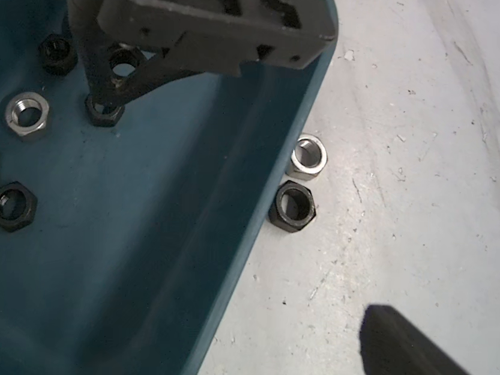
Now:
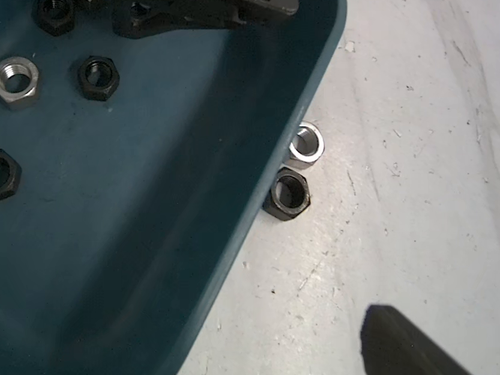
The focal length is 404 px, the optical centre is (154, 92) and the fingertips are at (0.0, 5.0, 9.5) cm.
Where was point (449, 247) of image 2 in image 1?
[459, 249]
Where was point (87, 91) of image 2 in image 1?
[95, 118]
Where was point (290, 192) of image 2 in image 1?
[297, 204]
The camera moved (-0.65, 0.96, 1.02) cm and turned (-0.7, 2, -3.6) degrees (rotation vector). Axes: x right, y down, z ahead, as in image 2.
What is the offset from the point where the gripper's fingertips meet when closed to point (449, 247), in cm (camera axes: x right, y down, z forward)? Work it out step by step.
Same point in image 1: (459, 249)
Lens distortion: small
Corrected for the turn = (459, 249) rotated by (0.7, -2, 3.6) degrees = (426, 257)
Shift in x = 426 - 449 = -23 px
Pixels from centre = 426 - 154 = 272 px
Depth = (focal length · move right - pixels from centre · move ahead) / shift = (404 · (-0.65) - 272 · 1.02) / (-23) = (-262.6 - 277.44) / (-23) = -540.04 / (-23) = 23.5 cm
Right of the camera ≈ 17.1 cm
Down from the camera ≈ 8.5 cm
Offset = (right, down, depth) - fingertips = (17.1, 8.5, 23.5) - (0.0, 5.0, 9.5) = (17.1, 3.5, 14.0) cm
Would closing now pinch that exact spot? no
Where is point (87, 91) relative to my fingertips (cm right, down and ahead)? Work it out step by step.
Same point in image 1: (95, 118)
Lens distortion: small, but non-square pixels can throw off triangulation
Estimated depth ≈ 21.4 cm
Right of the camera = (x - centre x) · depth / focal length = (87 - 154) · 21.4 / 404 = -3.5 cm
Down from the camera = (y - centre y) · depth / focal length = (91 - 92) · 21.4 / 404 = -0.1 cm
Offset = (right, down, depth) - fingertips = (-3.5, -0.1, 21.4) - (0.0, 5.0, 9.5) = (-3.5, -5.1, 11.9) cm
Would closing now pinch that exact spot? no
